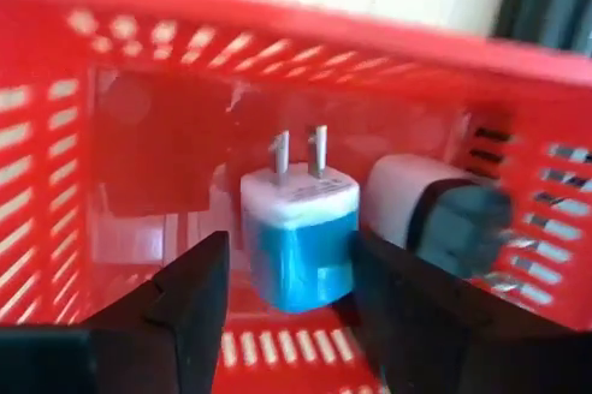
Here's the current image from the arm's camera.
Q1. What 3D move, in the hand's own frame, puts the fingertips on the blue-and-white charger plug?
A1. 1 millimeter right, 5 millimeters up, 7 millimeters back

